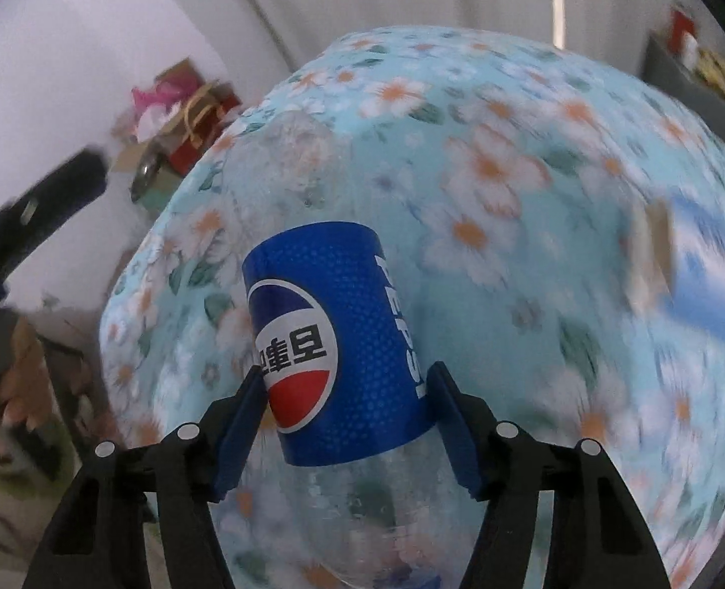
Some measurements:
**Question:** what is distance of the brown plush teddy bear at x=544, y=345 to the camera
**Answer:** I can't spot any brown plush teddy bear.

**Question:** Locate a light blue floral cloth and estimate the distance from the camera (millimeters).
**Answer:** x=525, y=174, 166 mm

**Question:** Less than 240 mm from the camera: is that where the point at x=563, y=174 is? Reply YES or NO.
**Answer:** YES

**Question:** Work out how far the point at x=475, y=443 is from the camera's viewpoint.
**Answer:** Estimated at 72 mm.

